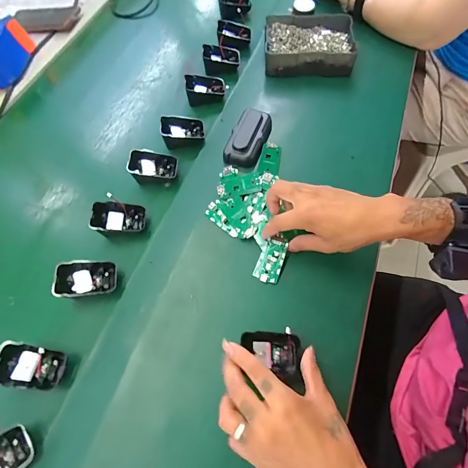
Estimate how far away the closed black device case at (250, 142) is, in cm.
48.7
